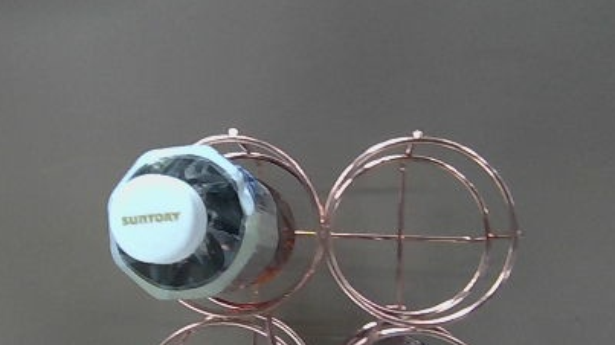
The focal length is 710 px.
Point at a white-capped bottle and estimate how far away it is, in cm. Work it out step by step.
Pixel: (197, 231)
Endpoints: (191, 145), (208, 297)
Apparent size = sqrt((208 - 191)**2 + (297 - 145)**2) = 153 px
Physical size ~ 6.4 cm
Distance = focal length * physical size / apparent size = 710 * 6.4 / 153 = 29.7 cm
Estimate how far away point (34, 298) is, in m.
0.486
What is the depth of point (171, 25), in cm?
47.2
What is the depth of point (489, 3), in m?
0.457
